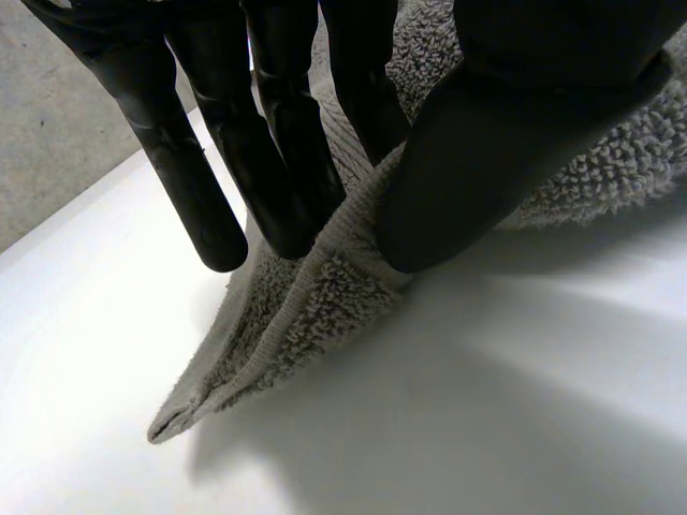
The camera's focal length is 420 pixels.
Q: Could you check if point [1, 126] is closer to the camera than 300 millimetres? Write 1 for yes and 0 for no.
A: 0
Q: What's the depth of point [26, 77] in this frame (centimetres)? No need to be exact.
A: 56 centimetres
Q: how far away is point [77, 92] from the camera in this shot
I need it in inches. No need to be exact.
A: 23 inches
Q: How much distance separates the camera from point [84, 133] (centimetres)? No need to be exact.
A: 61 centimetres
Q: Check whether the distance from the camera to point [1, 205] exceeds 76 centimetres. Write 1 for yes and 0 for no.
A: 0
